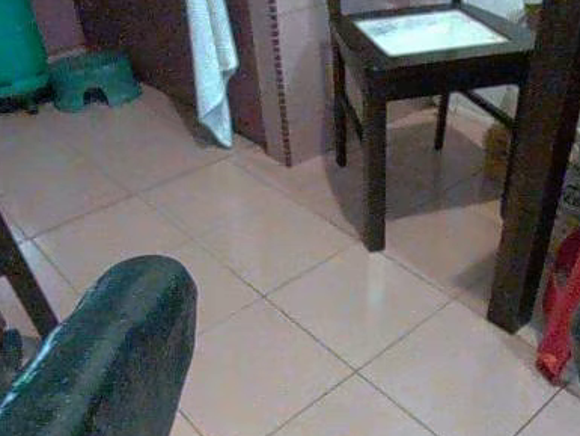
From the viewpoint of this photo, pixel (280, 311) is 1.19 m away.
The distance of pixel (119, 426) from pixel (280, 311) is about 1.13 m.
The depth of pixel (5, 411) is 0.06 m.
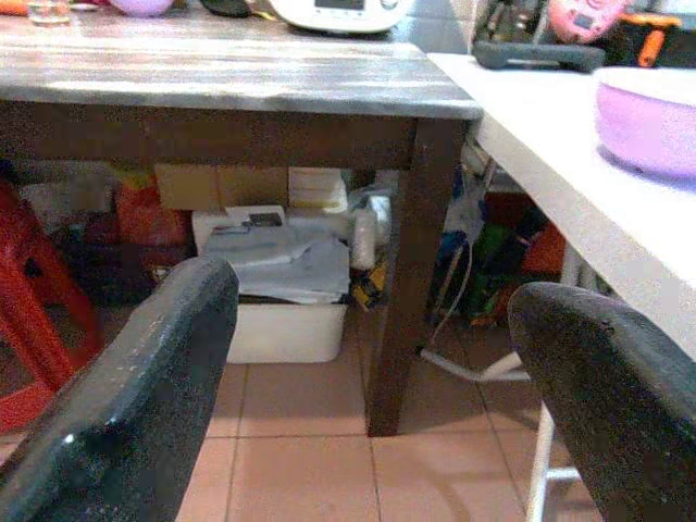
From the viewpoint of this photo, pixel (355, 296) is 1.17 m away.
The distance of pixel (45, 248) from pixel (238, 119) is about 0.64 m.
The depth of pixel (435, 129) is 0.52 m.
